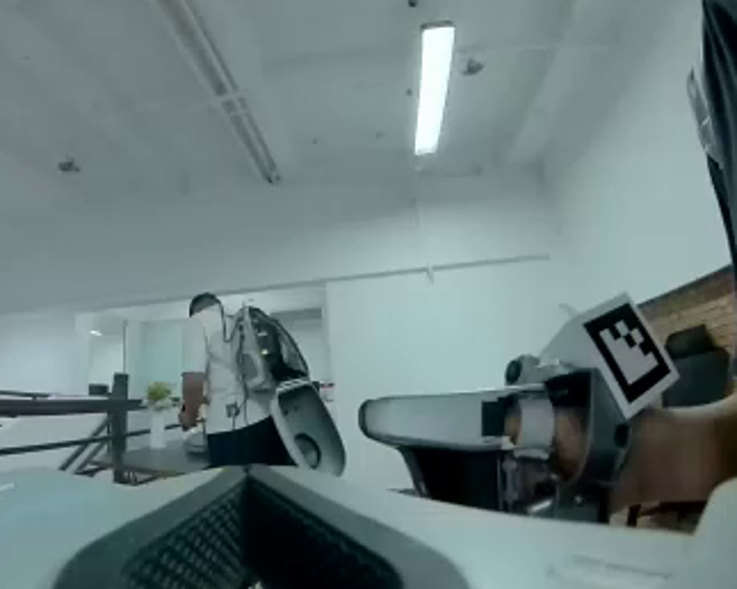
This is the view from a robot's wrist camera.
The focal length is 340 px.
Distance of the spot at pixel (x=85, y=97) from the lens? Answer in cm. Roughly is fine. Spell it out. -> Two hundred eight centimetres
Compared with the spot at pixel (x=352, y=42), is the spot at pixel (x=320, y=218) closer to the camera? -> Nope
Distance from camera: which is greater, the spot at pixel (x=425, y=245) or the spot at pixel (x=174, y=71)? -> The spot at pixel (x=425, y=245)
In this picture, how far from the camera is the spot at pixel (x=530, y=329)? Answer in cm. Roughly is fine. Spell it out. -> Three hundred fifty-eight centimetres
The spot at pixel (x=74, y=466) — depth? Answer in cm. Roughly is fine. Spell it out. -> Two hundred thirty-six centimetres
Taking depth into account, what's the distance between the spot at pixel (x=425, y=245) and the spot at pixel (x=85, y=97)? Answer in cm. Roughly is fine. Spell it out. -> Three hundred fifty-four centimetres
